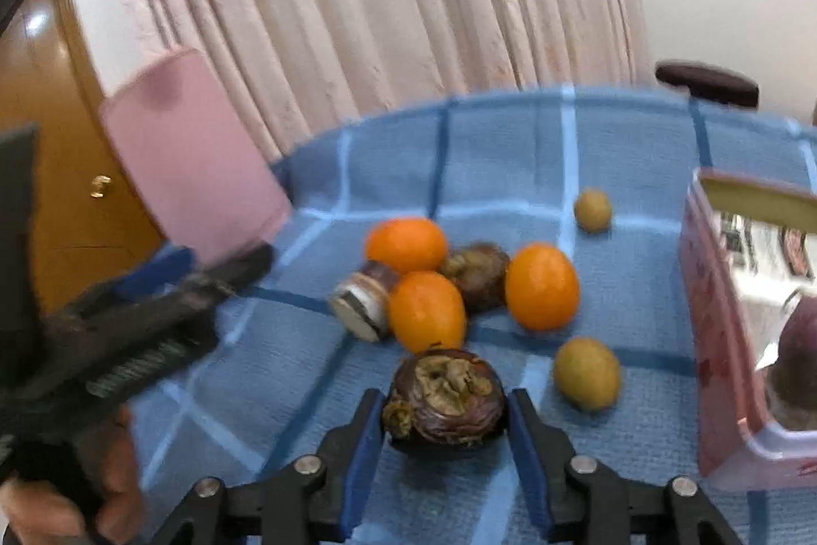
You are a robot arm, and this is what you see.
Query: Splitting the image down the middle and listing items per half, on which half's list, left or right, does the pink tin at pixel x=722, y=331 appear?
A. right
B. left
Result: A
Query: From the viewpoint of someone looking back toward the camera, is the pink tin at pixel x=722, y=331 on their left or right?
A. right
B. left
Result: B
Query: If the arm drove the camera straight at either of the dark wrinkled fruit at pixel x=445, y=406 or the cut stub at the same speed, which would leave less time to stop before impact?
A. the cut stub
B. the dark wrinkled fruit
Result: B
